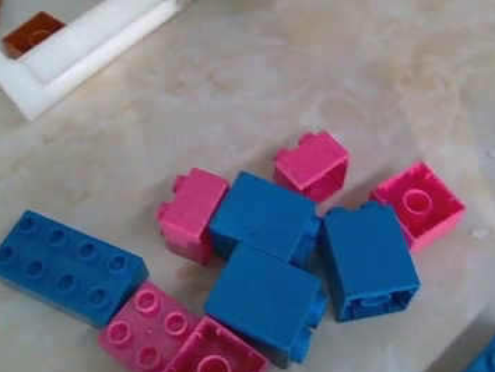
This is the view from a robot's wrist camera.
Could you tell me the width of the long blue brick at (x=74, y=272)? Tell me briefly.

That'd be about 0.033 meters.

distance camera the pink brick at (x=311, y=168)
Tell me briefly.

About 0.257 meters from the camera.

